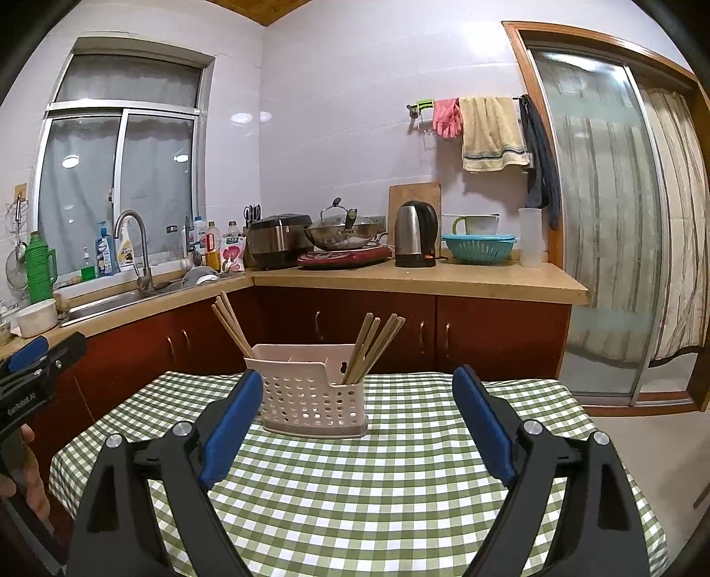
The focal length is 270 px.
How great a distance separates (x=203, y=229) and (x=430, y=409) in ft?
4.523

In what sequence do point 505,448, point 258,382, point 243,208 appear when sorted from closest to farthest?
point 505,448 < point 258,382 < point 243,208

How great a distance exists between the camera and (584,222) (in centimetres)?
100.3

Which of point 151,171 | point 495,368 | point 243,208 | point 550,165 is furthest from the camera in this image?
point 243,208

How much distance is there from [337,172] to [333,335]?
3.100 ft

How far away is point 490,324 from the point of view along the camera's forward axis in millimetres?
648

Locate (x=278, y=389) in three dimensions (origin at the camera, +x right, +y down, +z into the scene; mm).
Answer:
(-121, 140, 396)

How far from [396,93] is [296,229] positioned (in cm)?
89.0

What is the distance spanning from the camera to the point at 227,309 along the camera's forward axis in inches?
15.18

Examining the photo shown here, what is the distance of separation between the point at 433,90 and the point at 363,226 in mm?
822

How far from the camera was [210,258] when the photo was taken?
124.6cm

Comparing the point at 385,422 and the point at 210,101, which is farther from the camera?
the point at 210,101

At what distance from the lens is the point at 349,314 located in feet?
2.817

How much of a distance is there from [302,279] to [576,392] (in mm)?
1646

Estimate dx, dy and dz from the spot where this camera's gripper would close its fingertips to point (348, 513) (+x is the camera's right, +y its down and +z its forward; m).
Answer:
(-0.012, 0.227, 0.132)

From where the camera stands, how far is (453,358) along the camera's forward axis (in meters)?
0.721

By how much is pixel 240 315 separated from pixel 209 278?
21.5cm

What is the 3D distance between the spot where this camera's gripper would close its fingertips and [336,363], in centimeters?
31.9

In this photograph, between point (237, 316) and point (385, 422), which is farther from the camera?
point (237, 316)

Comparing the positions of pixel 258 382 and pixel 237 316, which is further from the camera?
pixel 237 316

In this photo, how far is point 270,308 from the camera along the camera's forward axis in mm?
1046

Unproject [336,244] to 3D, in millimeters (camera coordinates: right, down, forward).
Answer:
(-80, -215, 1049)

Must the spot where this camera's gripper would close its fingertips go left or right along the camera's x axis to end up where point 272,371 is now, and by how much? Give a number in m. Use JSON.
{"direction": "left", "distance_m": 0.128}

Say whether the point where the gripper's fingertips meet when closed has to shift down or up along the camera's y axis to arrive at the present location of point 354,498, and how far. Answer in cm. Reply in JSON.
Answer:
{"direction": "down", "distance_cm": 22.1}

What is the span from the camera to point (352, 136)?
128.5 cm

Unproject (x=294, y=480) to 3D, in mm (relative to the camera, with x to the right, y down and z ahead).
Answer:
(-88, 255, 318)

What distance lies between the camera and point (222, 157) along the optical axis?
4.582 ft
